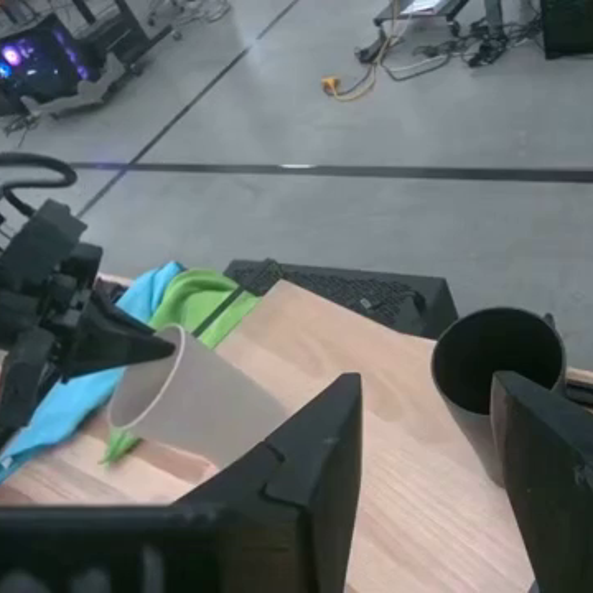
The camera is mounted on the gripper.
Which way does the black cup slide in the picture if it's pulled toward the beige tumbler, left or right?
left
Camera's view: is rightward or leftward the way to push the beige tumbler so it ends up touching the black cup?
rightward
